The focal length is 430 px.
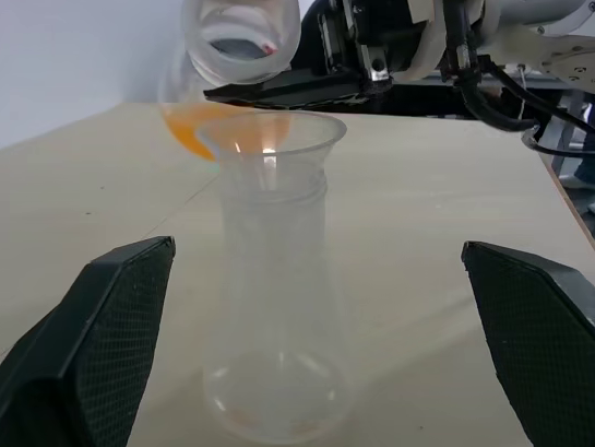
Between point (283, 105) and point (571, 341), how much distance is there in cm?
17.3

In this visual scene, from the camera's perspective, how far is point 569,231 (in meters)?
0.411

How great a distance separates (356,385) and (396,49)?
6.90 inches

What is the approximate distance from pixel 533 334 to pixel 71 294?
0.256 ft

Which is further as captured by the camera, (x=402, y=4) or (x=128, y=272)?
(x=402, y=4)

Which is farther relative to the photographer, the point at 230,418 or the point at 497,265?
the point at 230,418

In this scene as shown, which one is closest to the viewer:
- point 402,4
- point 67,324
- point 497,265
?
point 67,324

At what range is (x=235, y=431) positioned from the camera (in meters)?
0.209

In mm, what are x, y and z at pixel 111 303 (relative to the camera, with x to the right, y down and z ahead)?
(-29, 13, 67)

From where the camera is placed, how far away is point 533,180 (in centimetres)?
52.0

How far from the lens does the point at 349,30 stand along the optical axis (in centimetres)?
19.8

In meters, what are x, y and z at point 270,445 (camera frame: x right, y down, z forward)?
(-0.013, 0.106, 0.204)

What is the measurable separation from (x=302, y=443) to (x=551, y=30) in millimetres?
248

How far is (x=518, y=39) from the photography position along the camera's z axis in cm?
22.8

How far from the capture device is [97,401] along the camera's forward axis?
0.205 ft

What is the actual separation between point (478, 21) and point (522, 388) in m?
0.185

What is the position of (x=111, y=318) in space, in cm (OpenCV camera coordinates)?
(-2.9, 1.5, 6.7)

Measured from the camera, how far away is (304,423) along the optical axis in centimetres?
21.5

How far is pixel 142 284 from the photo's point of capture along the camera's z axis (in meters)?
0.080

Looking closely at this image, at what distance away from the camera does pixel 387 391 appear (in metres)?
0.236

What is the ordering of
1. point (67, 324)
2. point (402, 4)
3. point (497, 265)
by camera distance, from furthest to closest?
point (402, 4), point (497, 265), point (67, 324)

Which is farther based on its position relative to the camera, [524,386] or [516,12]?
[516,12]

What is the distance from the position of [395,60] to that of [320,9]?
0.044m
